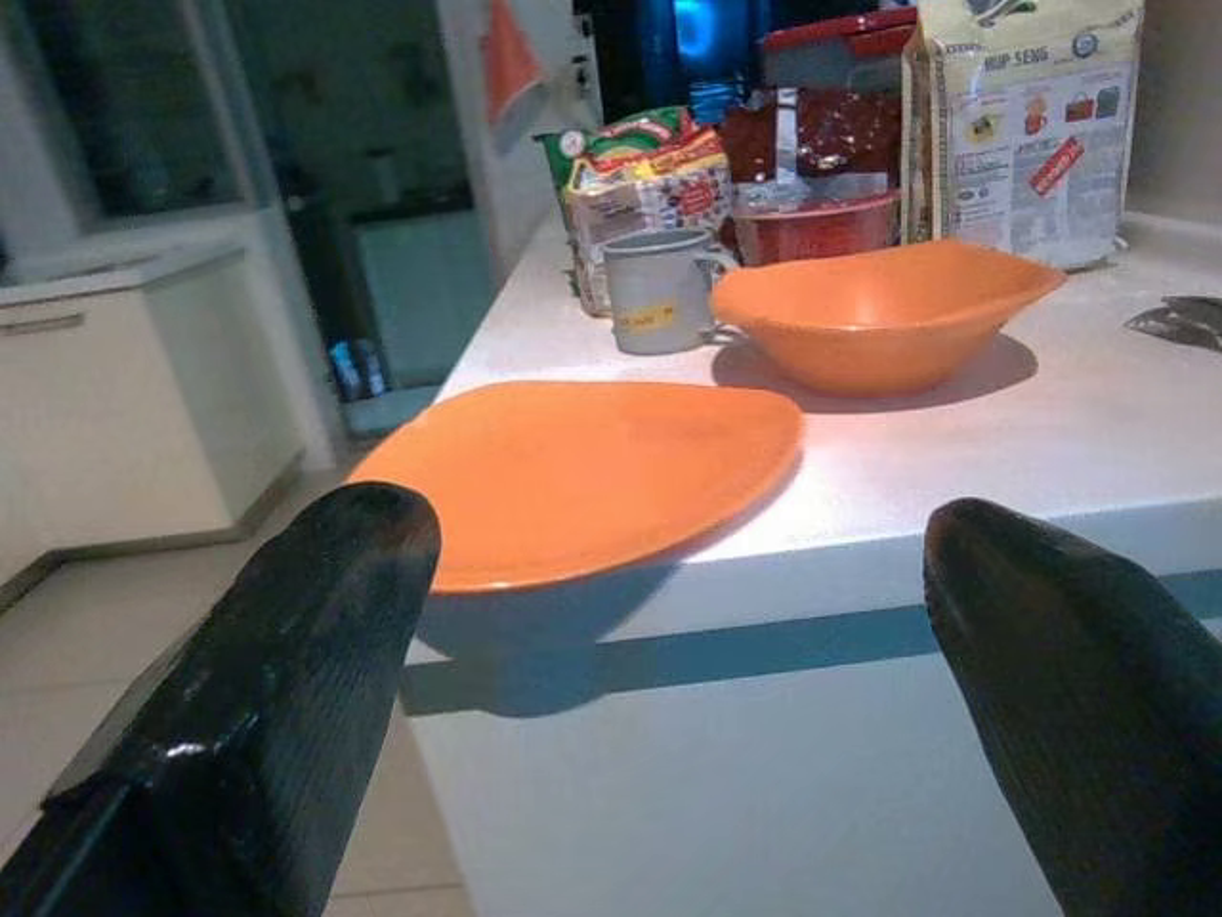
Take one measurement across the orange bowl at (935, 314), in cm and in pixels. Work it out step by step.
Physical span ≈ 13.5 cm
Edge pixels: (756, 340), (1034, 301)
Apparent span = √((1034 − 756)² + (340 − 301)²) = 281 px
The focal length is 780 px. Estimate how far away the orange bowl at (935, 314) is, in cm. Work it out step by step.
Depth = focal length × physical span ÷ apparent span = 780 × 13.5 ÷ 281 = 37.5 cm
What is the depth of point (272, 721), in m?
0.061
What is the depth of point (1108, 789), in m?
0.066
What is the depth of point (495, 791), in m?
0.382
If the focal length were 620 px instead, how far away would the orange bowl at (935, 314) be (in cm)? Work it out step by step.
Depth = focal length × physical span ÷ apparent span = 620 × 13.5 ÷ 281 = 29.8 cm
